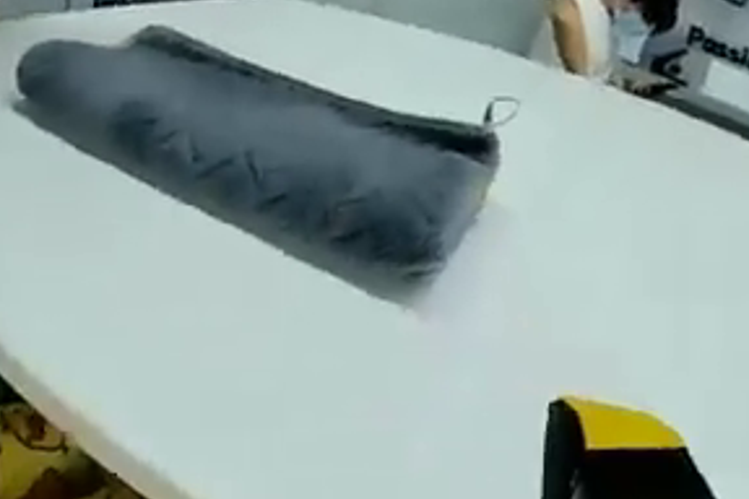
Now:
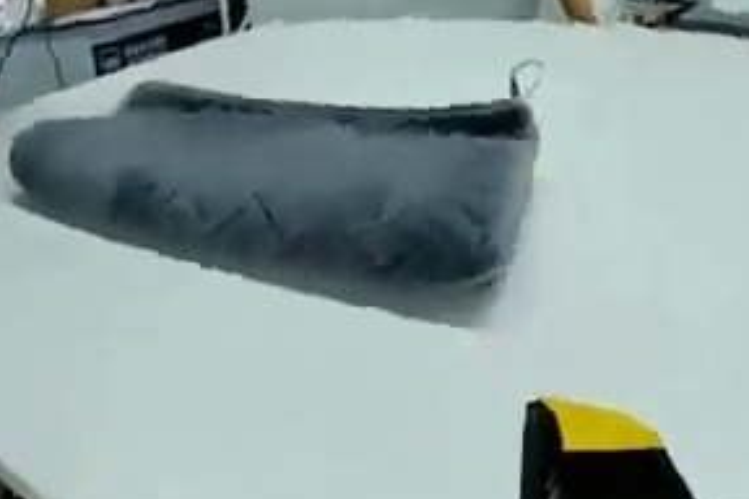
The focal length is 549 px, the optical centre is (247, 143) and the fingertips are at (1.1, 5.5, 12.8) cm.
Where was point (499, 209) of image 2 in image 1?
[450, 216]
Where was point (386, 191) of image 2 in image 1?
[358, 176]
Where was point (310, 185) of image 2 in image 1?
[295, 155]
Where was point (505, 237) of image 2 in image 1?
[449, 240]
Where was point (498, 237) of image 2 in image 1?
[442, 238]
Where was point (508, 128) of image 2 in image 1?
[475, 151]
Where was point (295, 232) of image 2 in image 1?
[275, 192]
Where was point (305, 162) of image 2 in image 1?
[293, 134]
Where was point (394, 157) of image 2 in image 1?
[370, 149]
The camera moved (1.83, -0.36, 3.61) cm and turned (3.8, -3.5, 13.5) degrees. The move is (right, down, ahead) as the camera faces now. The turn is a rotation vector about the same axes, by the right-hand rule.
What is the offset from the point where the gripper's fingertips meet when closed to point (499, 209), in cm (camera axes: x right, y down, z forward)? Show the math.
Same point in image 1: (450, 216)
Lens distortion: too large to triangulate
Estimated depth ~ 24.0 cm
Right of the camera ~ 12.0 cm
Down from the camera ~ 3.1 cm
Offset = (right, down, depth) - fingertips = (12.0, 3.1, 24.0) - (1.1, 5.5, 12.8) = (10.9, -2.4, 11.2) cm
If I closed now, would that point be between the fingertips? no
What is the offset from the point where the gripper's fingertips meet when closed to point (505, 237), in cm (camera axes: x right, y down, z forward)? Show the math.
Same point in image 1: (449, 240)
Lens distortion: too large to triangulate
Estimated depth ~ 23.4 cm
Right of the camera ~ 12.1 cm
Down from the camera ~ 4.4 cm
Offset = (right, down, depth) - fingertips = (12.1, 4.4, 23.4) - (1.1, 5.5, 12.8) = (11.0, -1.1, 10.6) cm
If I closed now, would that point be between the fingertips? no
